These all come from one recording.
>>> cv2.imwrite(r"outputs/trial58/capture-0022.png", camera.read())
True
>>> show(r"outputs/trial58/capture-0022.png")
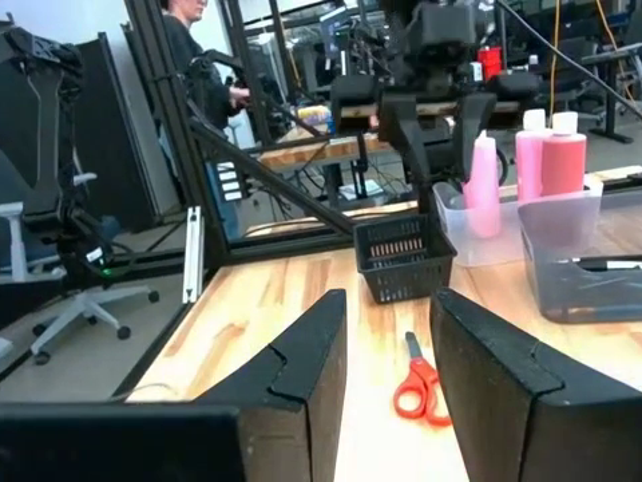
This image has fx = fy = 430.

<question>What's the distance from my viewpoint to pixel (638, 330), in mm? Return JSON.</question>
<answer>{"value_mm": 375}</answer>
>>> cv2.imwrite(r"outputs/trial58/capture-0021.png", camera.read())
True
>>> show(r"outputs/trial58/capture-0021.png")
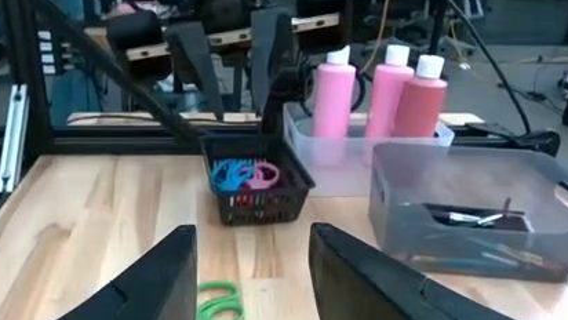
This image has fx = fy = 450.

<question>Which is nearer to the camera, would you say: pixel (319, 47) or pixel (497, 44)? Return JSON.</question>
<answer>{"value": "pixel (319, 47)"}</answer>
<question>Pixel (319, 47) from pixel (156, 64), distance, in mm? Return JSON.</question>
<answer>{"value_mm": 132}</answer>
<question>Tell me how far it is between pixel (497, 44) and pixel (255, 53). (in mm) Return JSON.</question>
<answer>{"value_mm": 5621}</answer>
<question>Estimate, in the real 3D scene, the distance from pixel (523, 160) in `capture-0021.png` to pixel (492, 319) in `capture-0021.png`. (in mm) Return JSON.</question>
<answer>{"value_mm": 557}</answer>
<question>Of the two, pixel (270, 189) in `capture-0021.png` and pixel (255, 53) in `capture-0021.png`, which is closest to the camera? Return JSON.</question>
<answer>{"value": "pixel (255, 53) in `capture-0021.png`"}</answer>
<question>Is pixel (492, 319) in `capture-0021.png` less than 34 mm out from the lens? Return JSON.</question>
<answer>{"value": false}</answer>
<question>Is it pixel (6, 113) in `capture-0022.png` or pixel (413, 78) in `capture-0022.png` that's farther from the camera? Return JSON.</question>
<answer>{"value": "pixel (6, 113) in `capture-0022.png`"}</answer>
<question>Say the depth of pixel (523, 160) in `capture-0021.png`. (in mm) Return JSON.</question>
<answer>{"value_mm": 568}</answer>
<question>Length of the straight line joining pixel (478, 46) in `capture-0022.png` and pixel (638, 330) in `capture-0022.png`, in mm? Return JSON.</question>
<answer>{"value_mm": 290}</answer>
